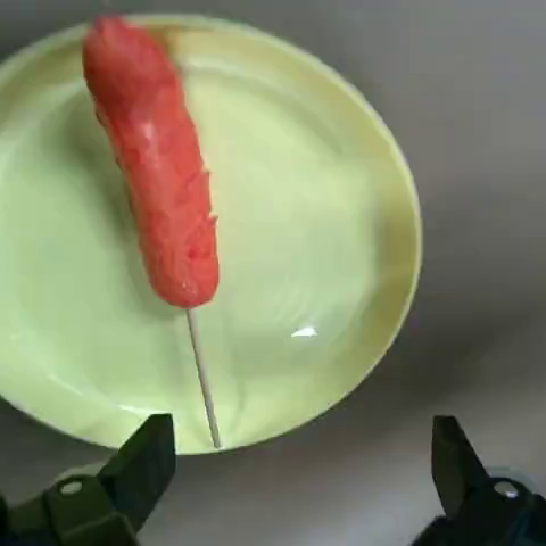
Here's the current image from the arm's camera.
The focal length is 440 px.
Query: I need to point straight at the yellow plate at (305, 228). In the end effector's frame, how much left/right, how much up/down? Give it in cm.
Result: The alignment correction needed for the yellow plate at (305, 228) in the gripper frame is 0.2 centimetres to the left and 6.8 centimetres up.
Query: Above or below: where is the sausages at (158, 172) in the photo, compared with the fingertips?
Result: The sausages at (158, 172) appears above the fingertips in the photo.
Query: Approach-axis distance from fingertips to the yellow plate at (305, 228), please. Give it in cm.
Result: 3.7 centimetres.
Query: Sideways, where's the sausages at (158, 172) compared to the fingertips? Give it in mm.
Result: 46 millimetres to the left to line up with the sausages at (158, 172).
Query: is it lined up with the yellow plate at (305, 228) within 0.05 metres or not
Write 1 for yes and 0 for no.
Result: 0
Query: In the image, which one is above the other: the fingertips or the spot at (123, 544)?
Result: In the image, the fingertips are above the spot at (123, 544).
